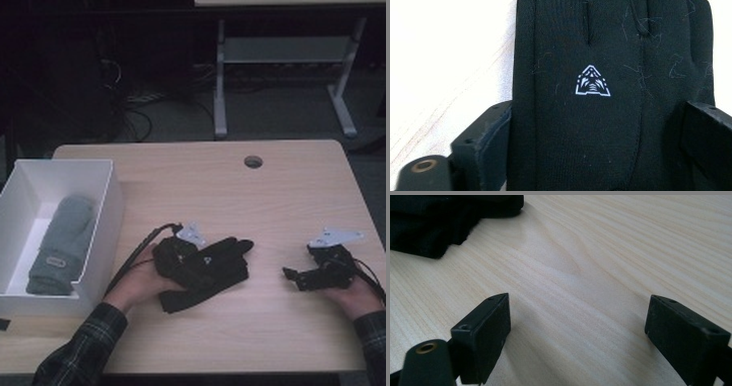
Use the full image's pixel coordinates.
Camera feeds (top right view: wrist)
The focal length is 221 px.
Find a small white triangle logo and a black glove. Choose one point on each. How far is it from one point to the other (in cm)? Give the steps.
Small white triangle logo: at (592, 81), depth: about 9.1 cm
Black glove: at (604, 55), depth: about 9.5 cm
Offset in the image plane: about 1.3 cm
Depth offset = 9.5 - 9.1 = 0.4 cm
Distance = sqrt(offset in the image plane^2 + depth offset^2) = sqrt(1.3^2 + 0.4^2) = 1.4 cm
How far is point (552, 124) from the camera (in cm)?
8.7
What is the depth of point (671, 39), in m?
0.10
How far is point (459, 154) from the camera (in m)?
0.06
